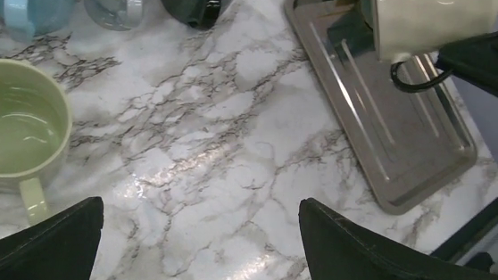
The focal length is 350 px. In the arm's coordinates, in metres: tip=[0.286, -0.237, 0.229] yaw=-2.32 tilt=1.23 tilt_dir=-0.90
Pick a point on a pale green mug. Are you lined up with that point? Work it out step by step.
Pale green mug: pixel (3, 127)
Going straight down, the gripper lands at: (121, 246)
Gap right in the picture ≈ -0.117 m
Gap up in the picture ≈ 0.100 m
Picture right, in the arm's axes = (cos(yaw), sin(yaw)) = (cos(-2.32), sin(-2.32)) = (-0.681, -0.732)
Picture up, in the arm's axes = (-sin(yaw), cos(yaw)) = (0.732, -0.681)
Move = gap right × picture right + gap up × picture up = -0.117 × (-0.681, -0.732) + 0.100 × (0.732, -0.681) = (0.153, 0.018) m
Target = tip + move = (0.286, -0.237) + (0.153, 0.018) = (0.439, -0.219) m
Length of the move = √(0.153² + 0.018²) = 0.154 m
Lined up (within 0.02 m)? 0.154 ≥ 0.02, so no
